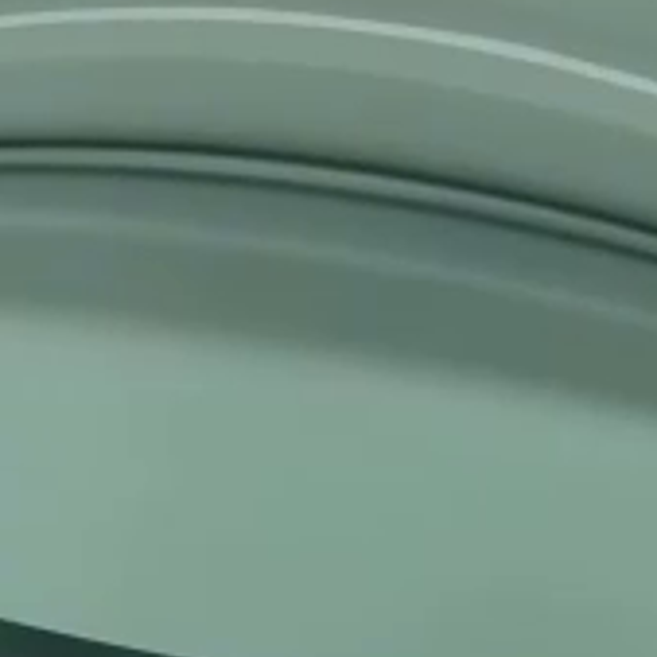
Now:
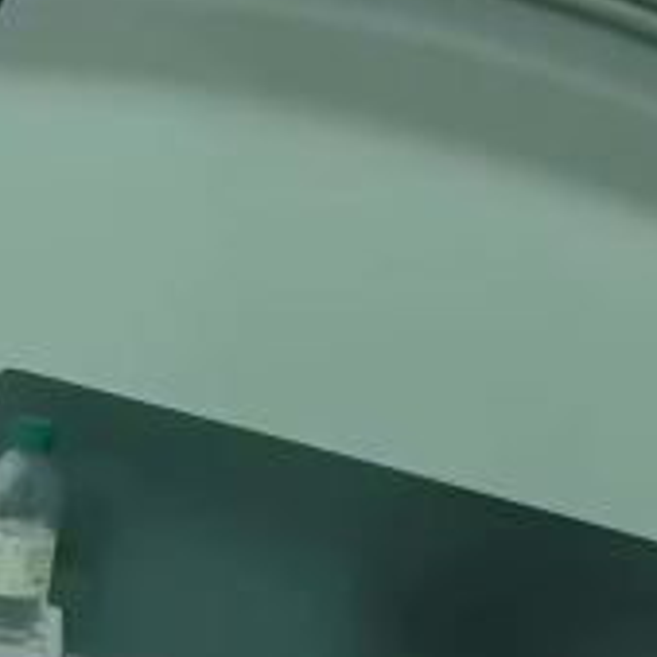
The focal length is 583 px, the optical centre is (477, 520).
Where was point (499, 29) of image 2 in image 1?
[394, 240]
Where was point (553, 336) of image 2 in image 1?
[472, 520]
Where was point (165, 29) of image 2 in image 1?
[98, 263]
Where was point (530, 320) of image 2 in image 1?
[449, 508]
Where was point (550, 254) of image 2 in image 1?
[460, 445]
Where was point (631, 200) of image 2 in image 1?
[528, 383]
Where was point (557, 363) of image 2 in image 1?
[479, 544]
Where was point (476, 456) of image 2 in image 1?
[414, 639]
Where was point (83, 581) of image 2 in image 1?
out of view
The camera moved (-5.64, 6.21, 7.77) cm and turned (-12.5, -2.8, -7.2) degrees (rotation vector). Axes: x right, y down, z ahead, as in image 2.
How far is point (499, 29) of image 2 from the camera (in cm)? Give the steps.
Match in image 1: (394, 240)
Lens distortion: too large to triangulate
Estimated depth ≈ 71.4 cm
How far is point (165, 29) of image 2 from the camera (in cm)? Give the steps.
Match in image 1: (98, 263)
Lens distortion: too large to triangulate
Estimated depth ≈ 66.5 cm
